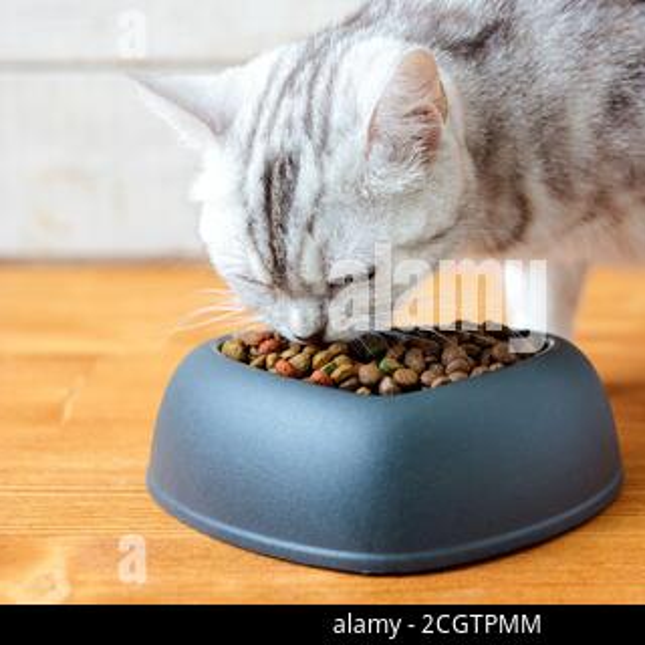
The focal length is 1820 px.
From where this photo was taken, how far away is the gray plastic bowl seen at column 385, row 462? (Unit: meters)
0.626 meters.

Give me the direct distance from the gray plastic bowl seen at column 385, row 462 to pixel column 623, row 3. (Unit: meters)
0.229 meters.

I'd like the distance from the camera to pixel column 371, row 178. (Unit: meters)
0.657 meters.

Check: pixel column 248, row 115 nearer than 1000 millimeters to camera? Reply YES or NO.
YES.

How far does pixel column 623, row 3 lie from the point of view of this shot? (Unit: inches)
29.0 inches.

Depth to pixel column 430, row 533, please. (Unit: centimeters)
63.3 centimeters.

